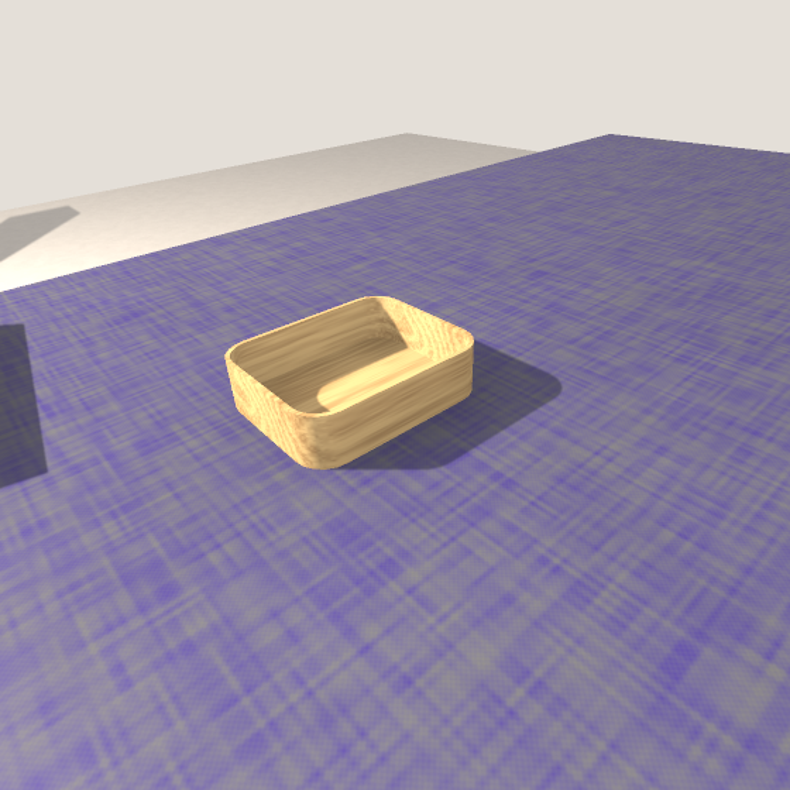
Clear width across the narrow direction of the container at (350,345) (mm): 94
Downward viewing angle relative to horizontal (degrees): 33
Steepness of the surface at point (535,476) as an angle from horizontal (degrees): 0
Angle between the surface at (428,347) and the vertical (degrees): 1
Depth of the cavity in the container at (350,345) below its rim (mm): 30
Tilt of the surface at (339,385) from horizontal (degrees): 0
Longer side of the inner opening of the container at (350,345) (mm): 116
